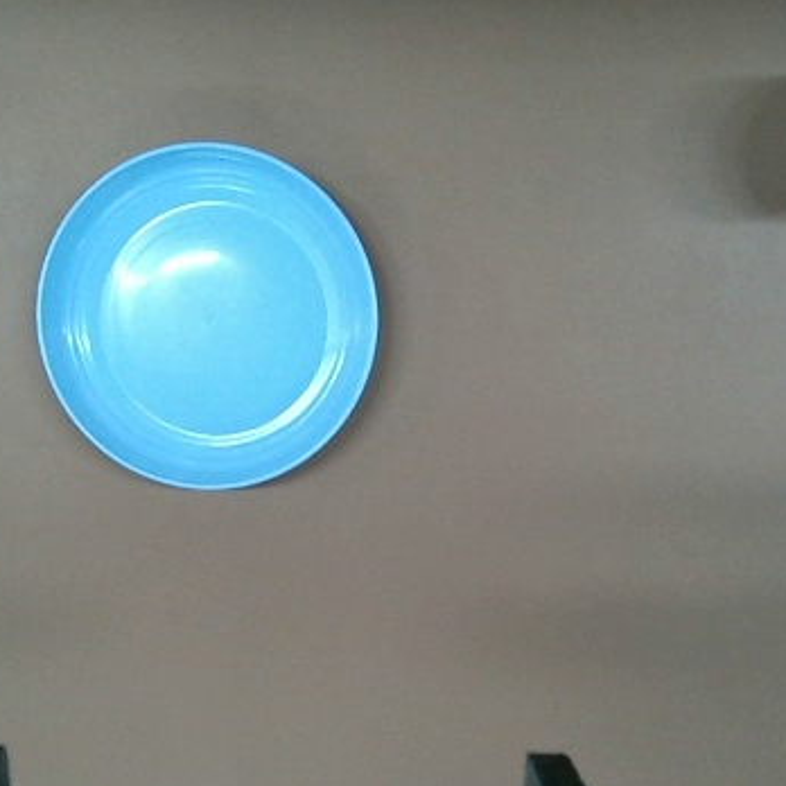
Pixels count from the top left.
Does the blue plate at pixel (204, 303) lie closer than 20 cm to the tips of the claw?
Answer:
no
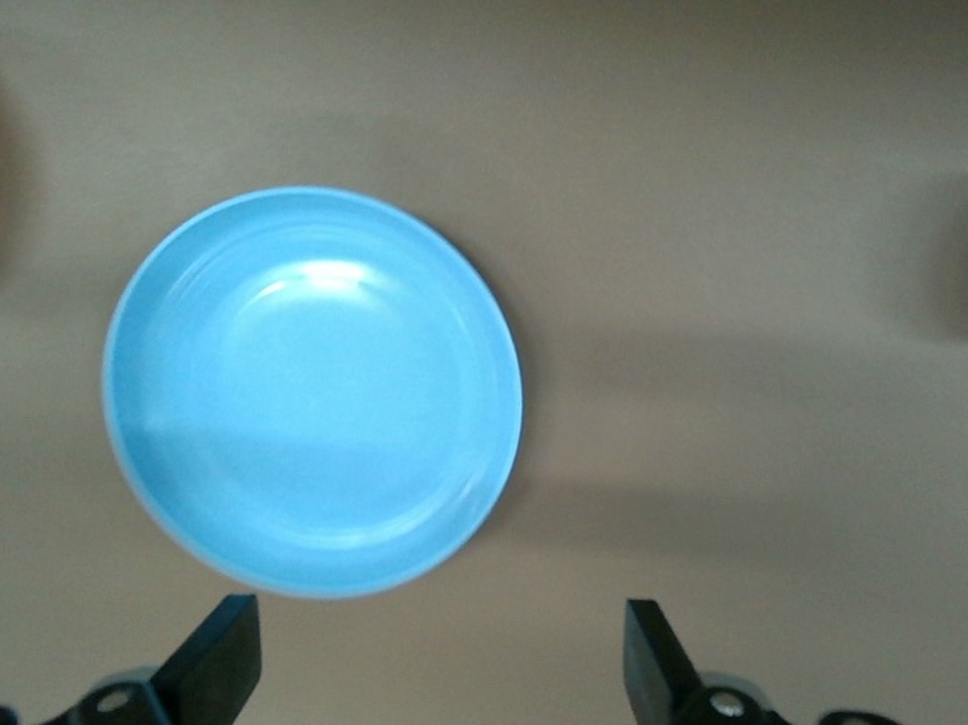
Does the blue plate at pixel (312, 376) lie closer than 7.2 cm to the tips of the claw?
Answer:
no
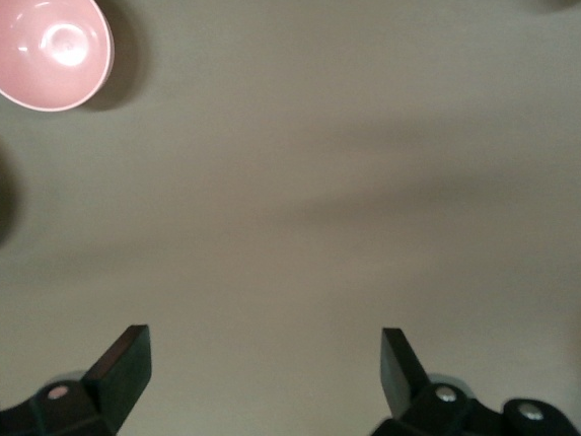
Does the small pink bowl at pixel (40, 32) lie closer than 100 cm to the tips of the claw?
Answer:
yes
